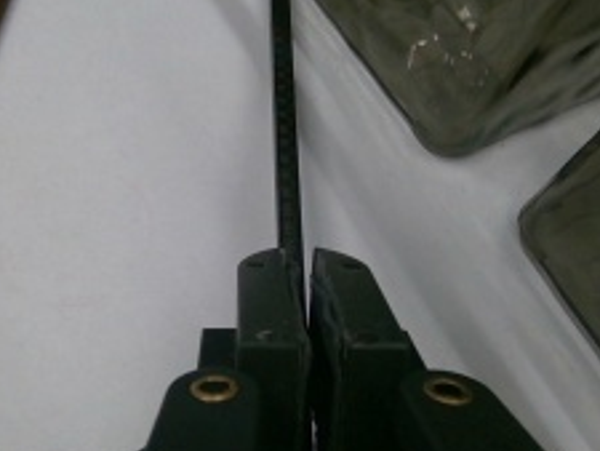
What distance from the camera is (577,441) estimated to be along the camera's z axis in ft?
0.430

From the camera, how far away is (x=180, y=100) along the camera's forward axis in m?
0.161

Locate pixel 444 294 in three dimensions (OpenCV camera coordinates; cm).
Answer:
(3.4, 1.7, 14.3)

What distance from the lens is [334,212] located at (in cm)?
15.0

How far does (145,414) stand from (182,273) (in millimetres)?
34

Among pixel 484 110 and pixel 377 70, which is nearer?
pixel 484 110

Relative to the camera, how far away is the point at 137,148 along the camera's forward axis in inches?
5.96

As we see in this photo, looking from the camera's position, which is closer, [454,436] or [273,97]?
[454,436]

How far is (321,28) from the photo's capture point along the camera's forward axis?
0.589ft

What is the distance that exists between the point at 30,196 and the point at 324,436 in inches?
3.94

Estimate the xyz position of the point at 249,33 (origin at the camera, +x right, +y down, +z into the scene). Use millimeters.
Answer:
(-16, -57, 176)

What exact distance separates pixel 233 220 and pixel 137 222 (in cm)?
2.4

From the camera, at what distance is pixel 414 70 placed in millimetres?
156

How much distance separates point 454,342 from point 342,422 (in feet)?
0.224

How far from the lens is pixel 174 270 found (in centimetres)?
13.6

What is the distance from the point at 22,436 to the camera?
114mm

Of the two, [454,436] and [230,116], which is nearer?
[454,436]

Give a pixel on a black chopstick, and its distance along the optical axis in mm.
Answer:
[284, 108], 156 mm
